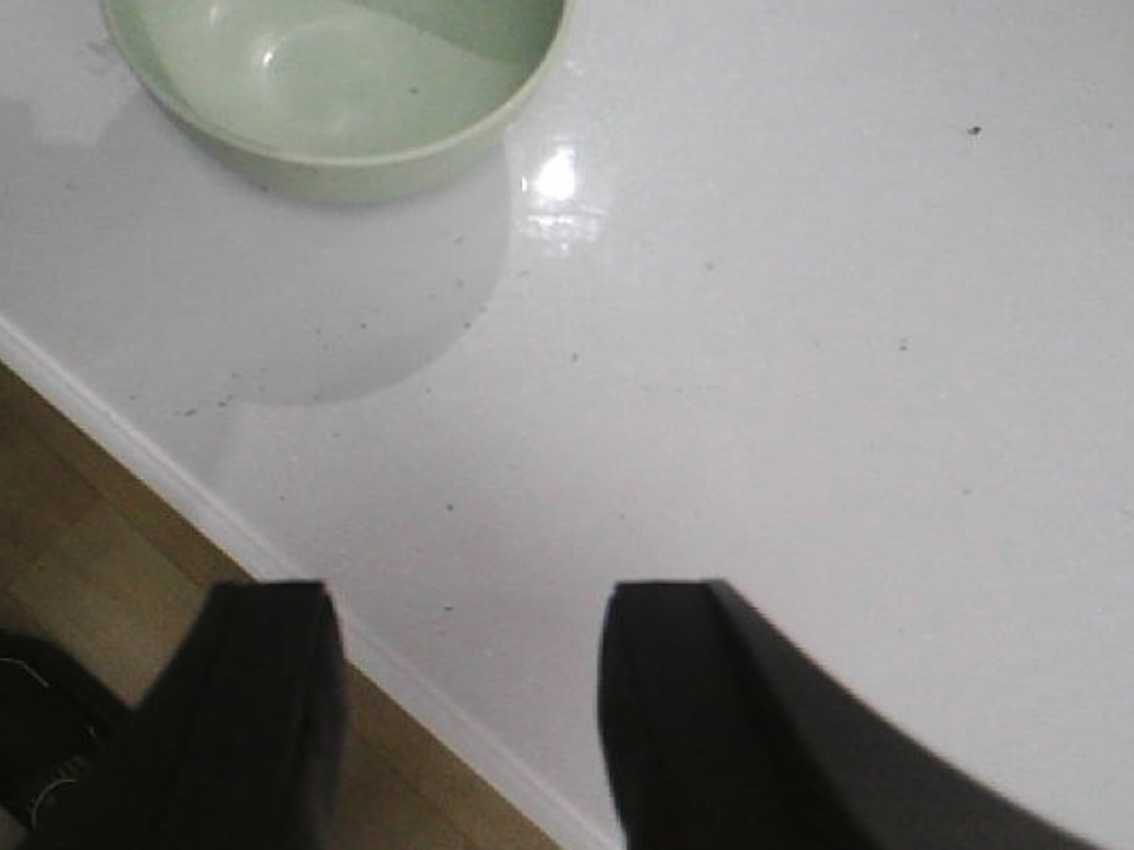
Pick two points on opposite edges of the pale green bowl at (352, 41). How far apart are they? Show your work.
Physical span ≈ 12.1 cm
Edges: (118, 46), (553, 46)
Span in pixels = 553 − 118 = 435 px
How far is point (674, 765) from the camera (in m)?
0.08
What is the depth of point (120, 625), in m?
1.06
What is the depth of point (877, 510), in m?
0.32
